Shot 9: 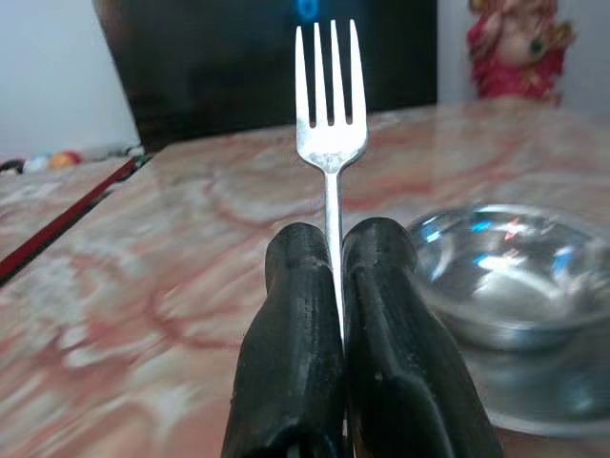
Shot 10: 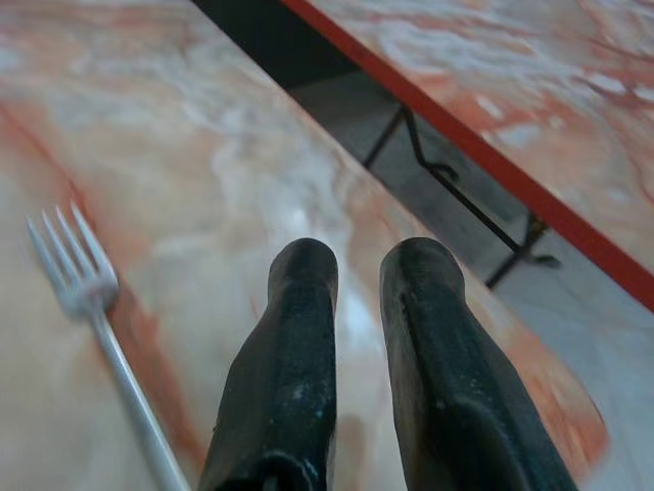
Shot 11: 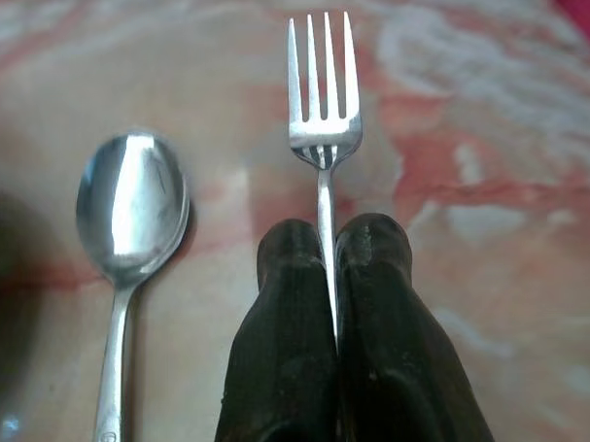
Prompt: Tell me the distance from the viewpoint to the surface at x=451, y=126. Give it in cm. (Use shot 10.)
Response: 27 cm.

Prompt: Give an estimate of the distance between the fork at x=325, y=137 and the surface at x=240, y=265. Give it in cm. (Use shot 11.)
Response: It comes to 6 cm.

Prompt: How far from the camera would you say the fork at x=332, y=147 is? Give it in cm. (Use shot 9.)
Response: Somewhere near 12 cm.

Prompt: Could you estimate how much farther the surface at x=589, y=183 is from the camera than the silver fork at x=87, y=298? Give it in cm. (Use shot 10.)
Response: By about 6 cm.

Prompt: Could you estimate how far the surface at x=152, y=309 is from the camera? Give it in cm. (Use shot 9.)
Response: About 34 cm from the camera.

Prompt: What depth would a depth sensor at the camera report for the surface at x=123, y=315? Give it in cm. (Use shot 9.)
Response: That's 34 cm.

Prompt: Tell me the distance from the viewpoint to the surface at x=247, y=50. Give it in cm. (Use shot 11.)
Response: The surface at x=247, y=50 sits about 22 cm away.

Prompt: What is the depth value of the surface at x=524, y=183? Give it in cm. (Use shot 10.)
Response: 24 cm or so.

